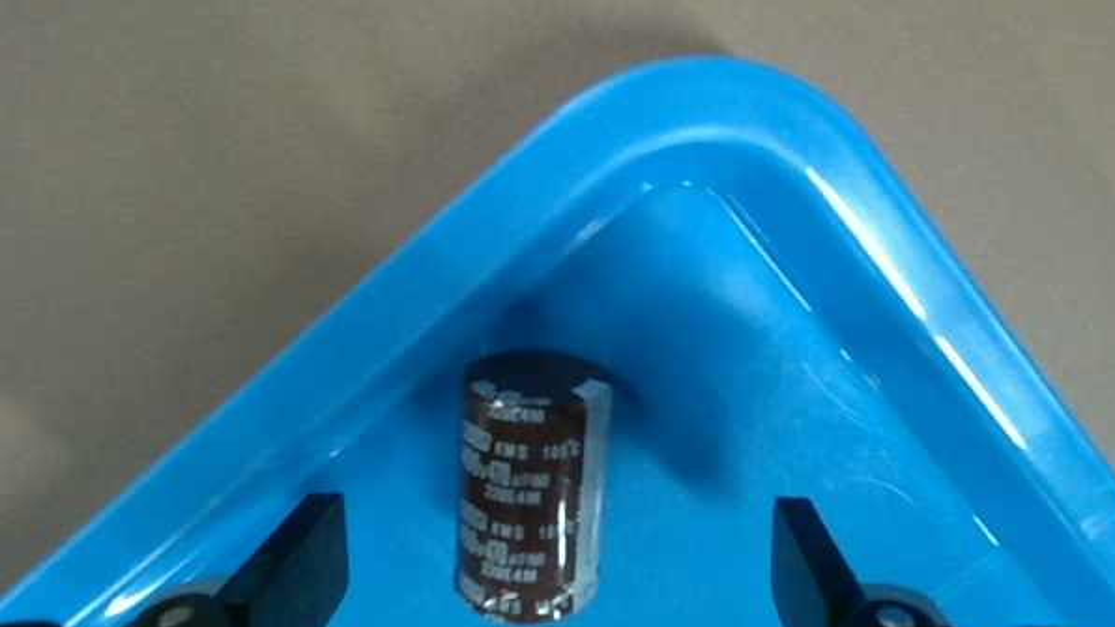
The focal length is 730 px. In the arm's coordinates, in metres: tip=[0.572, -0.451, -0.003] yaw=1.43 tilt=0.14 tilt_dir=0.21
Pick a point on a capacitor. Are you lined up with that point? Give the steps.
Capacitor: pixel (537, 405)
Where the gripper would land: (559, 536)
Error right in the picture: about -0.002 m
Error up in the picture: about 0.044 m
Picture right, in the arm's axes = (cos(yaw), sin(yaw)) = (cos(1.43), sin(1.43)) = (0.140, 0.990)
Picture up, in the arm's axes = (-sin(yaw), cos(yaw)) = (-0.990, 0.140)
Move = error right * picture right + error up * picture up = -0.002 * (0.140, 0.990) + 0.044 * (-0.990, 0.140) = (-0.044, 0.004) m
New position = tip + move = (0.572, -0.451) + (-0.044, 0.004) = (0.528, -0.447) m
Length of the move = sqrt((-0.044)^2 + 0.004^2) = 0.044 m
Lined up (within 0.02 m)? 0.044 >= 0.02, so no
